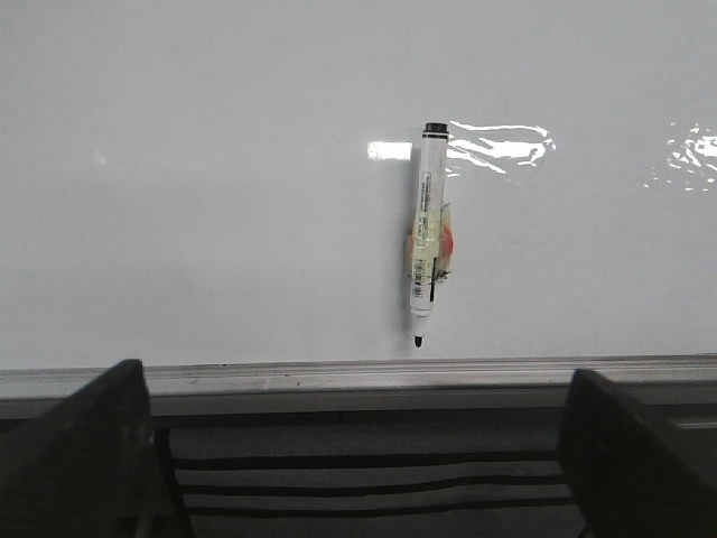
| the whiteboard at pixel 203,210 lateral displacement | Left 9.3 centimetres |
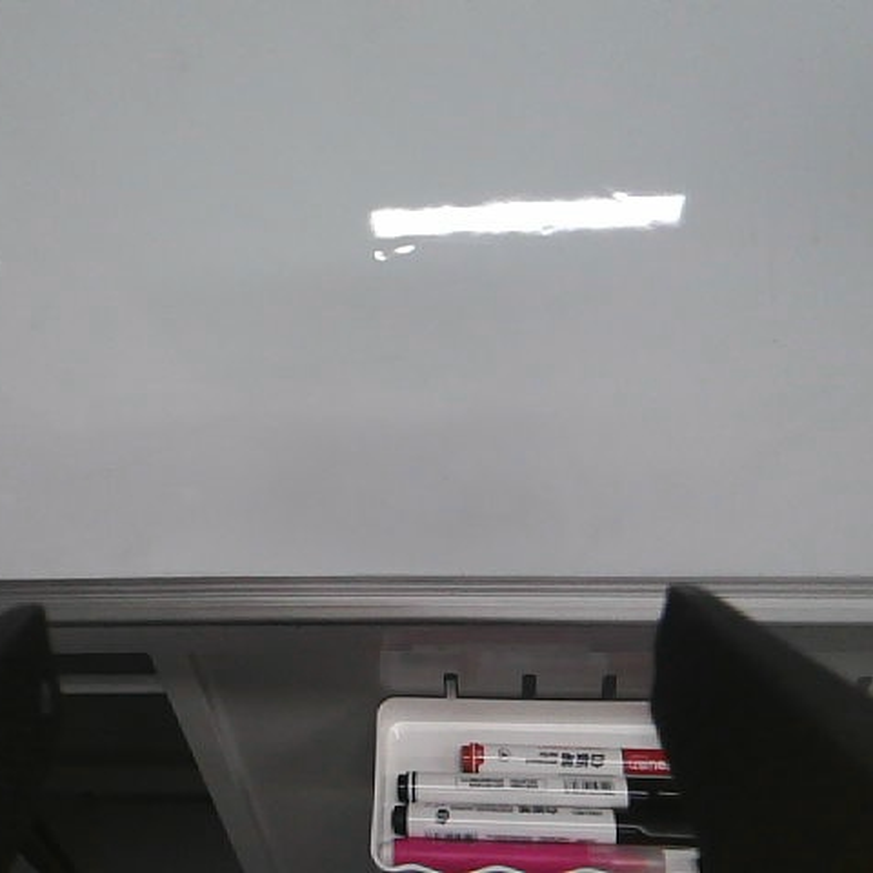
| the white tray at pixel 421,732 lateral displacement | Right 3.6 centimetres |
